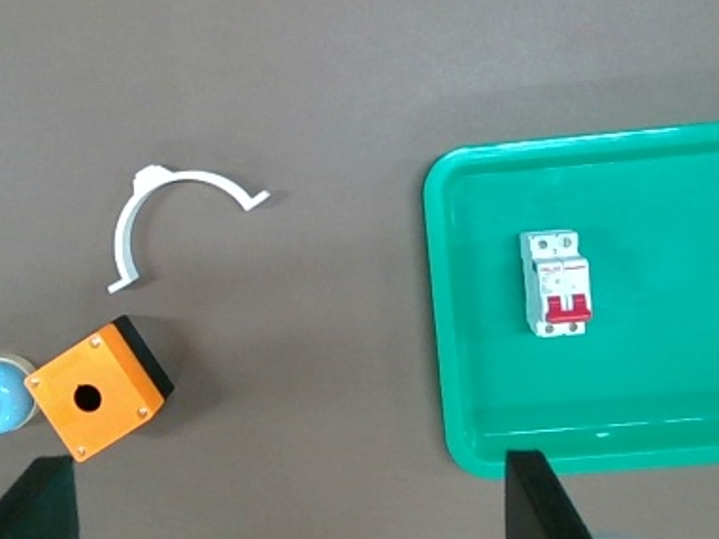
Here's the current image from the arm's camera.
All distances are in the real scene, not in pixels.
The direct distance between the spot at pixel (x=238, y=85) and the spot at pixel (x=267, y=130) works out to 4.3 centimetres.
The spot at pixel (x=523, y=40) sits 55.9 centimetres from the camera.
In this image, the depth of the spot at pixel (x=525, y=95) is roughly 56.6 centimetres.
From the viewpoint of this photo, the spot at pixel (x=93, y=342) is 54.9 centimetres away.
